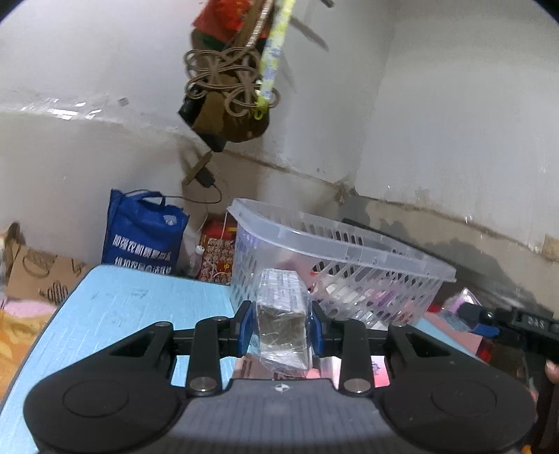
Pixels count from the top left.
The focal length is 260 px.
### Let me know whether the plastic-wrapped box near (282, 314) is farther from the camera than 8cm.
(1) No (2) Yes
(2) Yes

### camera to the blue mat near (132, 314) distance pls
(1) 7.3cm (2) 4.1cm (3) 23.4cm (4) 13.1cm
(3) 23.4cm

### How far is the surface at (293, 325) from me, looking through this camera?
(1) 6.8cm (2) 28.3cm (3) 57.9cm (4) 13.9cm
(4) 13.9cm

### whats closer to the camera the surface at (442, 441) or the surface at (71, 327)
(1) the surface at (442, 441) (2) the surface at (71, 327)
(1) the surface at (442, 441)

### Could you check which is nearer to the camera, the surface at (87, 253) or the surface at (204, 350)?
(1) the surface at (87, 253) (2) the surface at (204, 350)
(2) the surface at (204, 350)

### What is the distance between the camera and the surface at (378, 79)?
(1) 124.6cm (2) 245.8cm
(1) 124.6cm

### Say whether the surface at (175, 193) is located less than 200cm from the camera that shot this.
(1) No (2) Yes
(2) Yes

